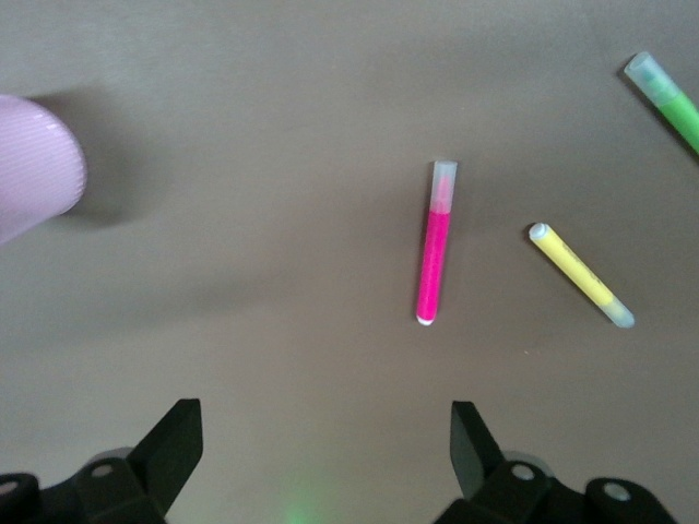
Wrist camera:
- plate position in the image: not in frame
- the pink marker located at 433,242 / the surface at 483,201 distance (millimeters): 48
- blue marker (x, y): can't see any blue marker
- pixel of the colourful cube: not visible
